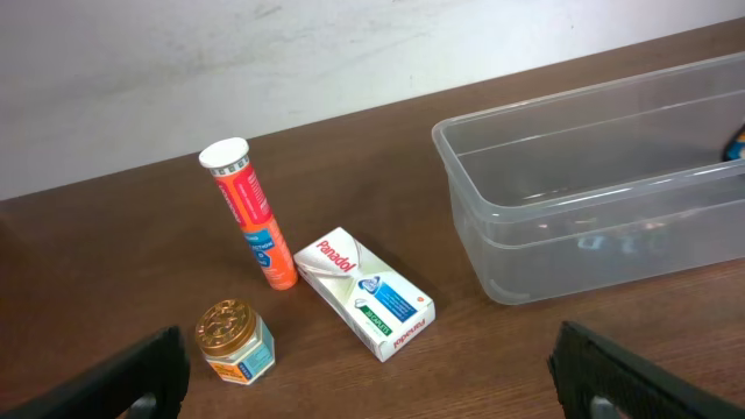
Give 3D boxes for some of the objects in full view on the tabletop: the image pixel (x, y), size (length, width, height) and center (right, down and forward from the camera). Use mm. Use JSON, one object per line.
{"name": "white Panadol box", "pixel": [382, 307], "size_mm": [117, 52, 27], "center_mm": [-10, 65, 297]}

